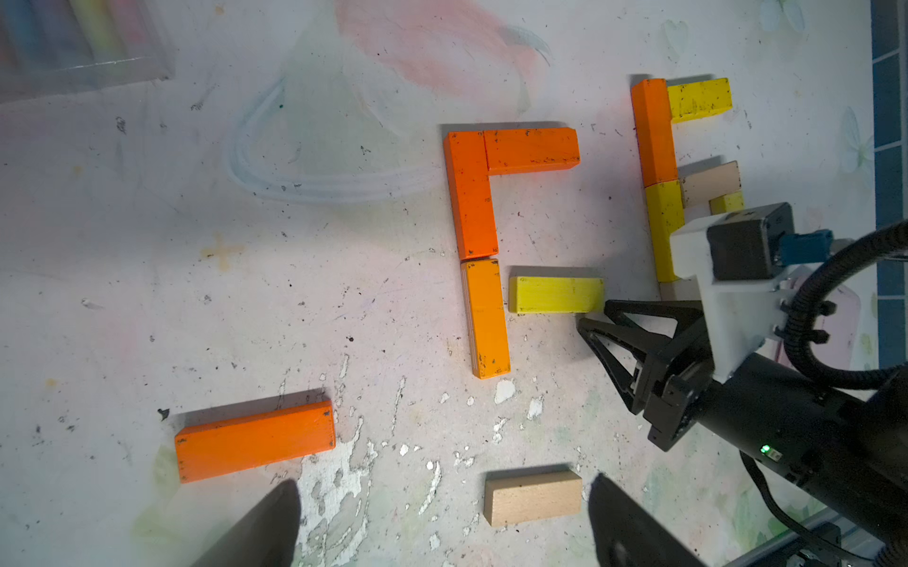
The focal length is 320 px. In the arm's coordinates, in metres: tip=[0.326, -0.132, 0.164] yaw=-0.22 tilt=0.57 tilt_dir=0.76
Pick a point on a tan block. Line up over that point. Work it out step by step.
Tan block: at (533, 499)
Where the gripper would land: (376, 376)
Offset right in the image ≈ 0.128 m
Offset up in the image ≈ -0.104 m
Image right, in the arm's axes = (cos(yaw), sin(yaw)) = (cos(-0.22), sin(-0.22)) = (0.976, -0.218)
Image up, in the arm's axes = (-sin(yaw), cos(yaw)) = (0.218, 0.976)
Move = offset right × image right + offset up × image up = 0.128 × (0.976, -0.218) + (-0.104) × (0.218, 0.976) = (0.102, -0.129) m
Goal = tip + move = (0.326, -0.132) + (0.102, -0.129) = (0.428, -0.261) m
Distance to move = √(0.102² + (-0.129)²) = 0.164 m
Lined up before moving (within 0.02 m)? 0.164 ≥ 0.02, so no
